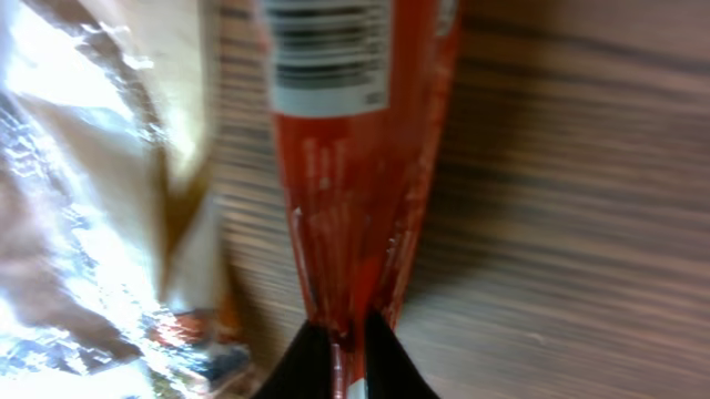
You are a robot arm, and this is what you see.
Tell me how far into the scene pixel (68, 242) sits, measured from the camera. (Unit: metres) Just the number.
0.073

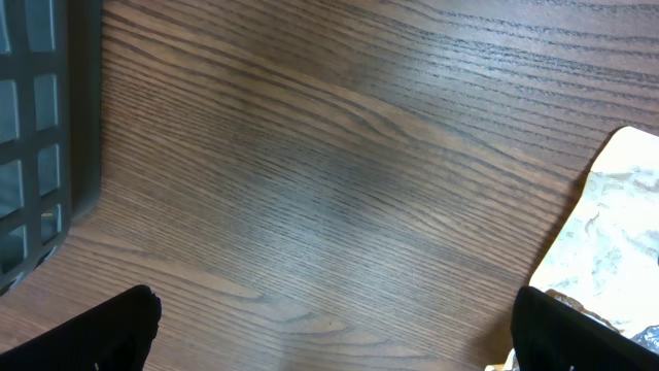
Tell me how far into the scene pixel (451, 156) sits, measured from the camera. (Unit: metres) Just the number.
0.189

